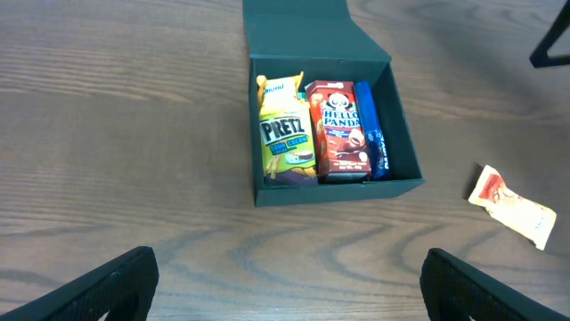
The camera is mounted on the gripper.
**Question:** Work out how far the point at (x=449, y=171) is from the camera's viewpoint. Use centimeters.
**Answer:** 44.8 centimeters.

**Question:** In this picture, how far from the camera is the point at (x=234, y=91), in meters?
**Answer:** 0.445 meters.

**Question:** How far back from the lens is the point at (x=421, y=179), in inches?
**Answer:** 13.5 inches.

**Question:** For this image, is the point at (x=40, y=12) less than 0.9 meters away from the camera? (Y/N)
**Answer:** Y.

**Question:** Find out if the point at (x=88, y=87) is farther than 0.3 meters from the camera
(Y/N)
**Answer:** Y.

